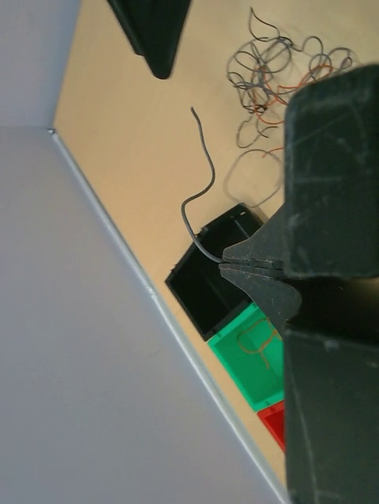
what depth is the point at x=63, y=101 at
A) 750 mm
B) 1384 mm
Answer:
A
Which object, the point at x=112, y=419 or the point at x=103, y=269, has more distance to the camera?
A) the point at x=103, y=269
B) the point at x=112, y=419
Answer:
A
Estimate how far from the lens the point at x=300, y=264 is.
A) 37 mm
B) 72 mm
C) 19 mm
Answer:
A
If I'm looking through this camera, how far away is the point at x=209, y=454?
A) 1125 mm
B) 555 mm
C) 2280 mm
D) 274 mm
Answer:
B
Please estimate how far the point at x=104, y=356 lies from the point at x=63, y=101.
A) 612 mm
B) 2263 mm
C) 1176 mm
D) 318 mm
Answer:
A
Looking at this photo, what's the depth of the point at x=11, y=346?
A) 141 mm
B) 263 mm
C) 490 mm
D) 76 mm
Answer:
C
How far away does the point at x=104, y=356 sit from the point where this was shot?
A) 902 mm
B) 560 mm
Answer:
B
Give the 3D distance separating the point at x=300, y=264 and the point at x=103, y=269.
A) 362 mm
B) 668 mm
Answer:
B
